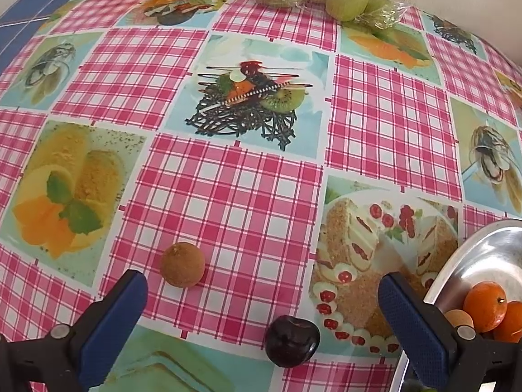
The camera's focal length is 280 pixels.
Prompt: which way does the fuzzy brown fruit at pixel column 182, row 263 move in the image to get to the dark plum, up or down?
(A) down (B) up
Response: A

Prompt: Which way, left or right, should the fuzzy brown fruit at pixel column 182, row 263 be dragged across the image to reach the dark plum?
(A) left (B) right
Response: B

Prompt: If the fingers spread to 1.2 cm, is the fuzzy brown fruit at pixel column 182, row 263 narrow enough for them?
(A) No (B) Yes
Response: A

